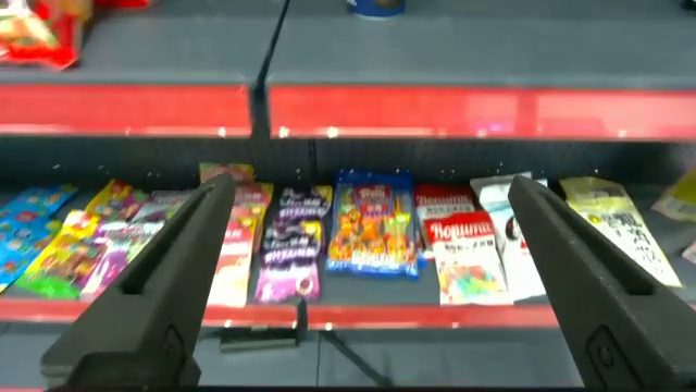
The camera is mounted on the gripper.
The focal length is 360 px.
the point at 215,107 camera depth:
29.6 cm.
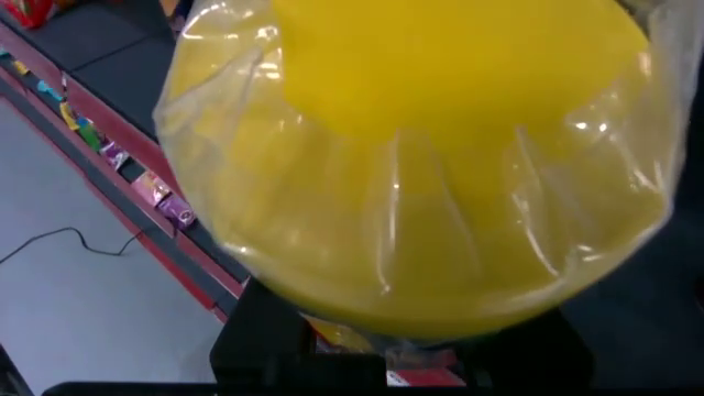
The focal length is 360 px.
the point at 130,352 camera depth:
115.9 cm.
